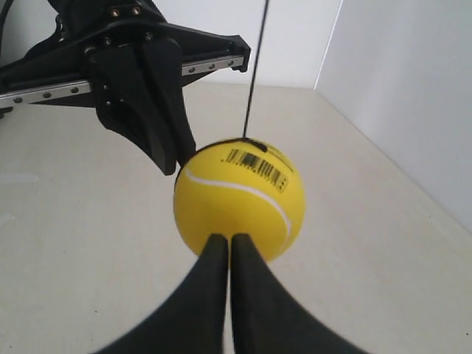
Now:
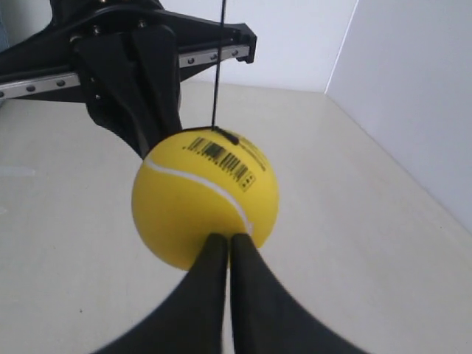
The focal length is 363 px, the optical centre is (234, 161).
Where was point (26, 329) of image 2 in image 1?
[44, 330]
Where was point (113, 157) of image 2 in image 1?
[113, 160]
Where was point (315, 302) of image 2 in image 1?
[315, 292]
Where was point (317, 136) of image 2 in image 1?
[309, 133]
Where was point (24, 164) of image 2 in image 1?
[26, 171]
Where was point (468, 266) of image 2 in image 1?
[457, 253]
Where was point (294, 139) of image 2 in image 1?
[287, 136]
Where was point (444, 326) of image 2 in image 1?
[436, 310]
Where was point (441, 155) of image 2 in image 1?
[428, 148]
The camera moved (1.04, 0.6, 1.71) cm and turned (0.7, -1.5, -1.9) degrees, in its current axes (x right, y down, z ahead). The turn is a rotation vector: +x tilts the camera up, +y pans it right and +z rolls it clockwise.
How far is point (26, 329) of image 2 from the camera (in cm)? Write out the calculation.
In image 1: (44, 330)
Lens distortion: small
With the camera's turn undone = (44, 330) rotated by (-0.7, 1.5, 1.9) degrees = (49, 327)
Shift in x = 49 - 26 = 23 px
Pixels from centre = 49 - 234 = -185 px
Depth = (focal length * move right - pixels from centre * move ahead) / shift = (363 * 1.04 - (-185) * 1.71) / 23 = (377.52 - (-316.35)) / 23 = 693.87 / 23 = 30.2 cm
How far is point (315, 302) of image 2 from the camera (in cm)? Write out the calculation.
In image 1: (315, 292)
Lens distortion: small
With the camera's turn undone = (315, 292) rotated by (-0.7, 1.5, 1.9) degrees = (321, 301)
Shift in x = 321 - 315 = 6 px, too small to triangulate
Depth by eye: about 37.2 cm
